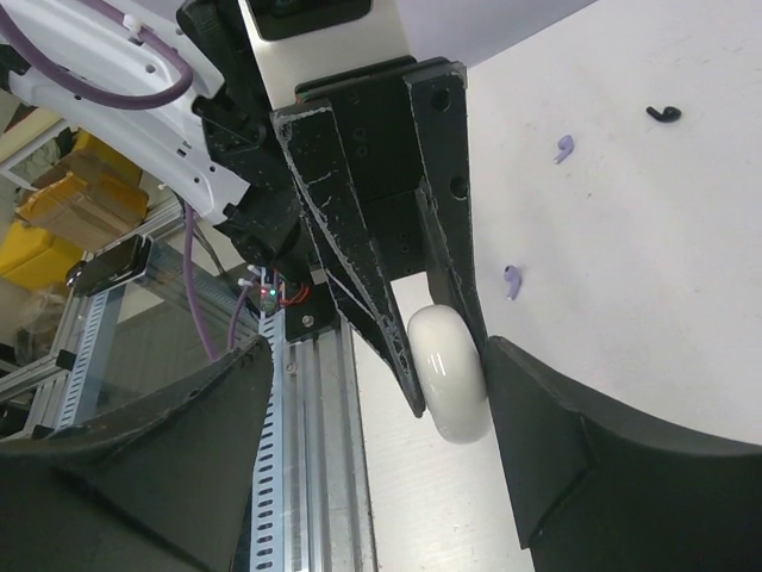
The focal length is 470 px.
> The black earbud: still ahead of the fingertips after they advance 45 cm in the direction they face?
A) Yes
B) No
B
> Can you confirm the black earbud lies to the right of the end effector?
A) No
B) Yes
B
